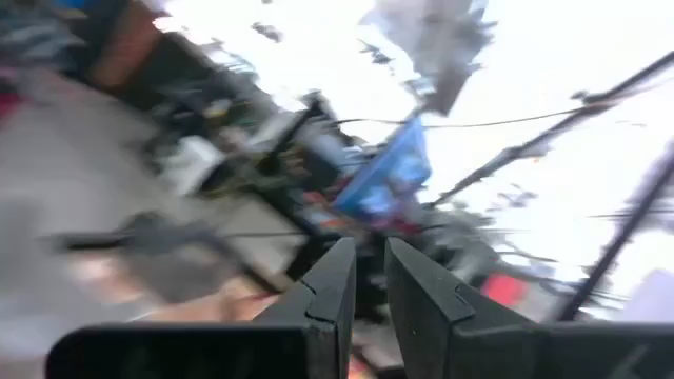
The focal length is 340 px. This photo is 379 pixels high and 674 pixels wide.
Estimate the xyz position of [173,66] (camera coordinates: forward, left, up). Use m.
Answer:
(4.277, 2.105, 1.590)

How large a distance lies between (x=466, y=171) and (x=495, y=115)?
62.5 centimetres

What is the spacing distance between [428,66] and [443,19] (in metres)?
0.49

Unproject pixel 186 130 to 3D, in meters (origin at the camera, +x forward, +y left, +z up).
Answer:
(4.259, 1.918, 0.786)

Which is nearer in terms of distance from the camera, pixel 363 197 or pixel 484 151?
pixel 363 197

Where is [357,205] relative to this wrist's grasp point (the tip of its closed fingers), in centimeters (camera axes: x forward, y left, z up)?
(107.9, -5.1, -2.7)

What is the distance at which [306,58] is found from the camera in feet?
12.64

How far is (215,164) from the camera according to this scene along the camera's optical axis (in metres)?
4.16

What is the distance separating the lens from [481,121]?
3451 mm

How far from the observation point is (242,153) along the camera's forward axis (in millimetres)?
4113

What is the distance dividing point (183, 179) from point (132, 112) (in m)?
1.34

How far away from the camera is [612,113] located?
3130 mm

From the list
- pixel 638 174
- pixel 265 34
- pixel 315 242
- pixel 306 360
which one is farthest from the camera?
pixel 265 34

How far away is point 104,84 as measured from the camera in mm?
4455

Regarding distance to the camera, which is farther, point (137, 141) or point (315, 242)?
point (137, 141)

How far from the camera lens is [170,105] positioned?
4.28 metres

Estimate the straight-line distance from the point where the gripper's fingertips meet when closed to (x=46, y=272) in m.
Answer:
0.46

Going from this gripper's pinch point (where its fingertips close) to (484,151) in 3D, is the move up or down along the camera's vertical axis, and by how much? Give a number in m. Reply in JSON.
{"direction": "up", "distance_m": 0.442}

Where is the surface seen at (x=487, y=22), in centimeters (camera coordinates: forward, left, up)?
(337.0, -146.7, 169.5)

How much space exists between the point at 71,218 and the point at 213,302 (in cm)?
217.7

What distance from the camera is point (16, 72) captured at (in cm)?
345.6

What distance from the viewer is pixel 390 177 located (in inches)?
50.13

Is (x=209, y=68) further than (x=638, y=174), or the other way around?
(x=209, y=68)

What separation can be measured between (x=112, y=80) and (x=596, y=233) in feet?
19.27

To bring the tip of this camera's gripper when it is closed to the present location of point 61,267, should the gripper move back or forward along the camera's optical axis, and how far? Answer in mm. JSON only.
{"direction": "forward", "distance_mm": 304}

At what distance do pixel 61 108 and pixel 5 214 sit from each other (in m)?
4.66

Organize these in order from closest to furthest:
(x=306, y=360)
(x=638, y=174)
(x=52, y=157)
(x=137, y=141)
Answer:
1. (x=306, y=360)
2. (x=52, y=157)
3. (x=638, y=174)
4. (x=137, y=141)
